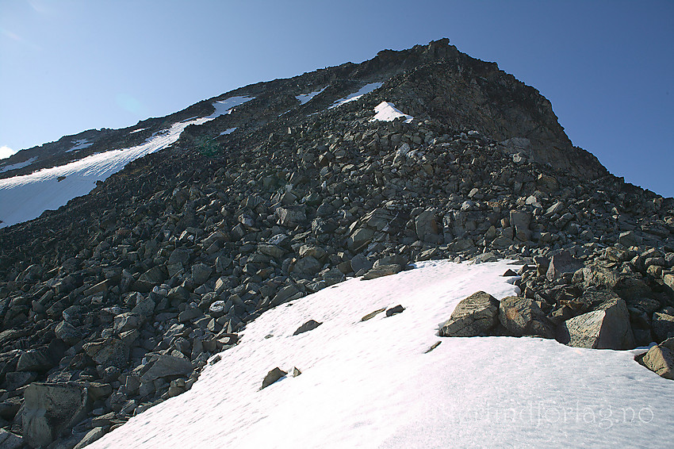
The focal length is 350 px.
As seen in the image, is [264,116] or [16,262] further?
[264,116]

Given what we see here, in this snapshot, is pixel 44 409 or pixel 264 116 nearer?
pixel 44 409

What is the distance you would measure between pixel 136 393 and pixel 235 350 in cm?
227

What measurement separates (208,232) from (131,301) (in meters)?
3.93

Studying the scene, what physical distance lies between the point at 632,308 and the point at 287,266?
30.2 feet

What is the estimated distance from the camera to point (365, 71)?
35.1 meters

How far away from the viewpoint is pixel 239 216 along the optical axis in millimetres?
14352

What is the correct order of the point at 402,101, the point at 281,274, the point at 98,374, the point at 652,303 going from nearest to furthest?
the point at 652,303
the point at 98,374
the point at 281,274
the point at 402,101

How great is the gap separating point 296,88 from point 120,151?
18.4 m

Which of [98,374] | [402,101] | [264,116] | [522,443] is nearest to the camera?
[522,443]

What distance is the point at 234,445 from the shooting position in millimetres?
4410

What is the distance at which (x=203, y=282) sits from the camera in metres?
11.6

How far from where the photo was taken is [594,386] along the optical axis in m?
3.44

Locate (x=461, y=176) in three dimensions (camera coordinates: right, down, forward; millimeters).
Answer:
(4734, -1830, 13242)

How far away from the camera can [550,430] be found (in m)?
2.93

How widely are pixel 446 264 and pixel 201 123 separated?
32090mm

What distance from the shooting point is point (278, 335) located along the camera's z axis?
8.39 metres

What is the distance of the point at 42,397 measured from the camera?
23.6 feet

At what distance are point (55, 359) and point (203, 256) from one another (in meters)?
4.99

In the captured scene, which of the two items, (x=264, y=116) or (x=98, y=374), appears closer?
(x=98, y=374)

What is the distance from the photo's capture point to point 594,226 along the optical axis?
9711 millimetres

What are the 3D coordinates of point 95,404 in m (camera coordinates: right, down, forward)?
(-5.34, 3.97, 7.68)

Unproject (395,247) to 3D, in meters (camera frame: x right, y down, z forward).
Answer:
(1.92, 0.75, 11.46)
